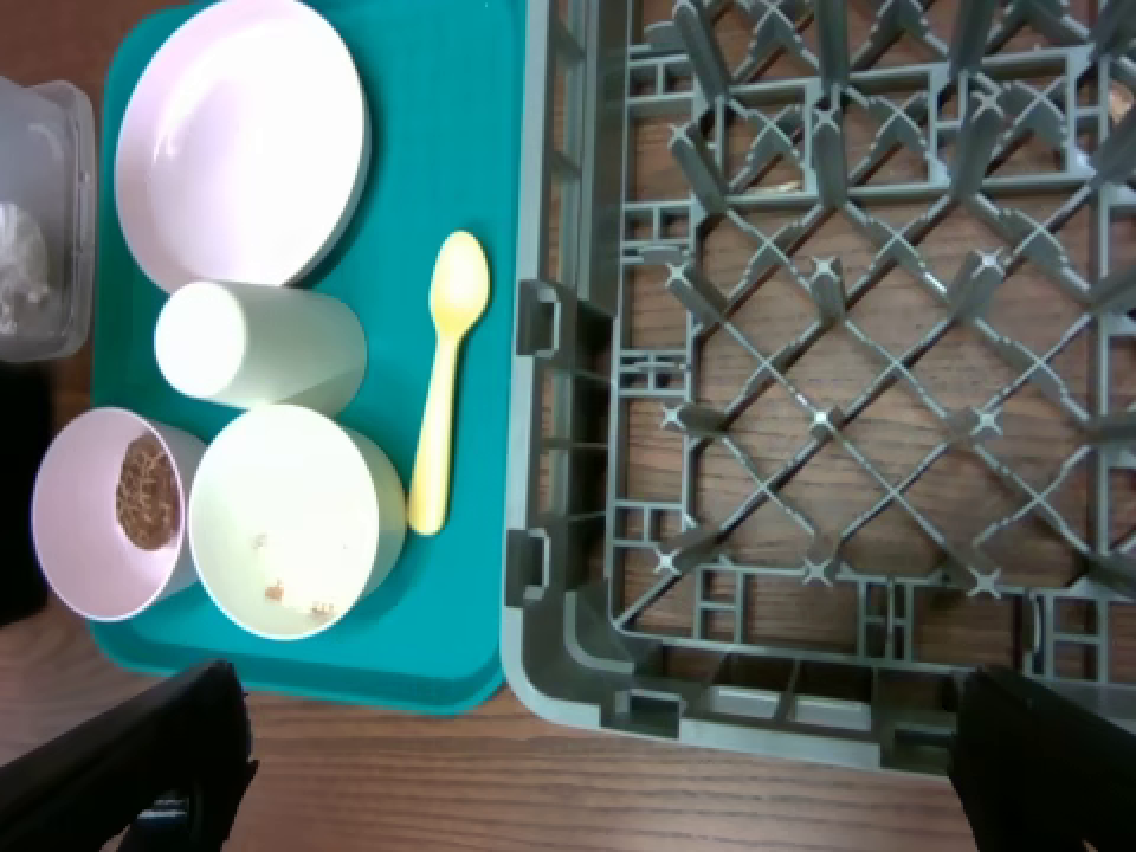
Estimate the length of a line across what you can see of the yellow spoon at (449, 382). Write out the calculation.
True size ≈ 15.8 cm
Endpoints: (433, 532), (466, 234)
Size in pixels = √((466 - 433)² + (532 - 234)²) = 300 px
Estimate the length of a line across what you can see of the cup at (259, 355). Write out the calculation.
True size ≈ 6.1 cm
Endpoints: (257, 406), (264, 286)
Size in pixels = √((264 - 257)² + (406 - 286)²) = 120 px
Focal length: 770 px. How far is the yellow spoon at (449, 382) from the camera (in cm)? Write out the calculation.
Distance = focal length · true size / size in pixels = 770 · 15.8 / 300 = 40.6 cm
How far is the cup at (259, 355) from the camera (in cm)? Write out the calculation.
Distance = focal length · true size / size in pixels = 770 · 6.1 / 120 = 39.1 cm
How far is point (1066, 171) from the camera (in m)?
0.311
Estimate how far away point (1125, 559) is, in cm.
27.8
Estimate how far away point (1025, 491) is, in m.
0.310
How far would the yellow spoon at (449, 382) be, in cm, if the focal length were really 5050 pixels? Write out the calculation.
Distance = focal length · true size / size in pixels = 5050 · 15.8 / 300 = 266.0 cm
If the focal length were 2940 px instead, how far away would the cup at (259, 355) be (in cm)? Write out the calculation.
Distance = focal length · true size / size in pixels = 2940 · 6.1 / 120 = 149.4 cm
